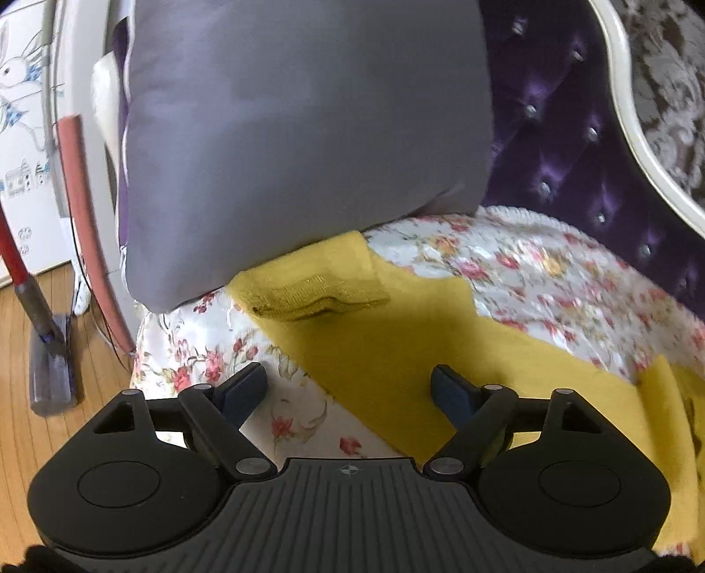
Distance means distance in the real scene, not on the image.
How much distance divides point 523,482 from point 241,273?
155 mm

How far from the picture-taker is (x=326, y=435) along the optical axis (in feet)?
0.418

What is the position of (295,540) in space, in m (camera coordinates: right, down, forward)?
(-0.008, 0.039, 0.041)

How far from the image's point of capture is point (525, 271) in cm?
25.5

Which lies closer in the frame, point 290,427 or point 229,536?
point 229,536

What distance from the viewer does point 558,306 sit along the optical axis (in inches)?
8.78

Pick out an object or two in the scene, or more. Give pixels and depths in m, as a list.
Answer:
- floral cover (519, 269): 0.256 m

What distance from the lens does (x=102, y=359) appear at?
0.505 m

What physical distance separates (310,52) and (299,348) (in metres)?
0.155

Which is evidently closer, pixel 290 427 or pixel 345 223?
pixel 290 427

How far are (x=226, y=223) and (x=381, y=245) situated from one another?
0.111m

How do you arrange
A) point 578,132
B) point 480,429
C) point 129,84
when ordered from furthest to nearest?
1. point 578,132
2. point 129,84
3. point 480,429

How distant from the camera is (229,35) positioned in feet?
0.393

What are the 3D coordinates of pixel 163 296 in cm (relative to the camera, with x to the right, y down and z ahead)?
(-9.9, 0.2, 15.6)

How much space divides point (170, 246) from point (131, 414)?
93 mm

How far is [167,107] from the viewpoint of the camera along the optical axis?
0.123 m

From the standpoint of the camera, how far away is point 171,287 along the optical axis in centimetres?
15.5

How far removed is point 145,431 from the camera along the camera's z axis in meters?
0.065
